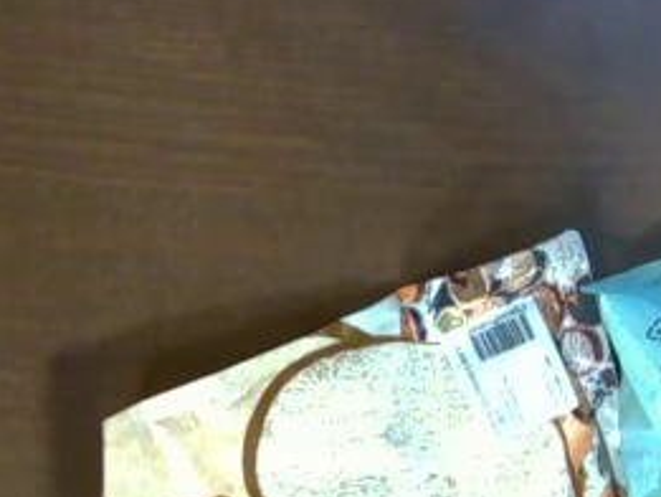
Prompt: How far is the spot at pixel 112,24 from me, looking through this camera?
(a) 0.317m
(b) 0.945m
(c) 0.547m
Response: (a)

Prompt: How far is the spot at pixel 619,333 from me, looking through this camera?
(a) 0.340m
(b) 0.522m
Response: (a)

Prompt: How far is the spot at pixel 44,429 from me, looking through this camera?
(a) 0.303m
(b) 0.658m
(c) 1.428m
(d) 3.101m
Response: (a)

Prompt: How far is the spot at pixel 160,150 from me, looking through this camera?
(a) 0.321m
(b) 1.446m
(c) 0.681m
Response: (a)

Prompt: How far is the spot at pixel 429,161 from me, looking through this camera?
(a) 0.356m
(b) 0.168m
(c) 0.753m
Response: (a)

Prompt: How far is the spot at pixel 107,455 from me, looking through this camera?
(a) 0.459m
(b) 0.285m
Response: (b)

